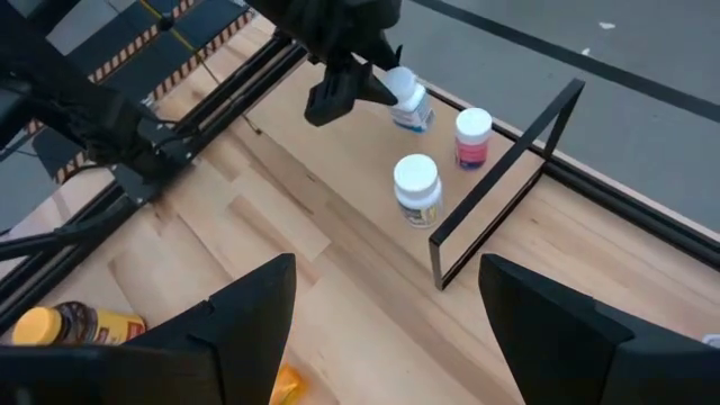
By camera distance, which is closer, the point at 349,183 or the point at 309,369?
the point at 309,369

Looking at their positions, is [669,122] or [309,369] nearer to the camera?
[309,369]

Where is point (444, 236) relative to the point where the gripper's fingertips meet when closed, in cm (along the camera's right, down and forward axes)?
(5.9, 0.7, 18.1)

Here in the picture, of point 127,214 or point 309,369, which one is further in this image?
point 127,214

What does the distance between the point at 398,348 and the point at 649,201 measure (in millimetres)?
344

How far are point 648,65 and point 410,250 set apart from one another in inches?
64.25

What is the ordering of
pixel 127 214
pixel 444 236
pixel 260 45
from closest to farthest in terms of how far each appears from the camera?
pixel 444 236, pixel 127 214, pixel 260 45

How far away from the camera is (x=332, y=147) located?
1.723ft

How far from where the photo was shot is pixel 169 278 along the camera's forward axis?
21.63 inches

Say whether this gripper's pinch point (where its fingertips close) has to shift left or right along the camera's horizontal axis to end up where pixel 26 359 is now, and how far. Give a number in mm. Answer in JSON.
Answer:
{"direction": "left", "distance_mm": 42}

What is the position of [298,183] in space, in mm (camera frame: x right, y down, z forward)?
(-90, -33, 569)

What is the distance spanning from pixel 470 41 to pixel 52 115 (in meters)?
1.704

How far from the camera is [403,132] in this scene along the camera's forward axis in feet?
1.666

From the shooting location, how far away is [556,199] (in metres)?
0.465

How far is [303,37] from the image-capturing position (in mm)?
335

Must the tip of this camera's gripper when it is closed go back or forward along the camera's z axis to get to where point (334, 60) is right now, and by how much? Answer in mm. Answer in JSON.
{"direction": "forward", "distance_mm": 246}

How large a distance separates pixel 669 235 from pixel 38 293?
888 mm

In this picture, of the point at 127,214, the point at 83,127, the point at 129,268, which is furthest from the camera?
the point at 127,214

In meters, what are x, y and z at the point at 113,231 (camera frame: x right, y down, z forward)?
(-0.411, 0.044, 0.612)

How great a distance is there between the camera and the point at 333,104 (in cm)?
33.0

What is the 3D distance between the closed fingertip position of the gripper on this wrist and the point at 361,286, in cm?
37.7

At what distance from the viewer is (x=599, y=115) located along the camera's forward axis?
141.9cm

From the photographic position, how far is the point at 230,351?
0.063 meters

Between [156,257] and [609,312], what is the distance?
24.49 inches

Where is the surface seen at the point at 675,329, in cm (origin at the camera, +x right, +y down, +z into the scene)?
(33.4, 13.0, 37.8)

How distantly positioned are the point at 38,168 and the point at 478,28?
248.9 cm

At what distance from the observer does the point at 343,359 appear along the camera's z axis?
0.441 m
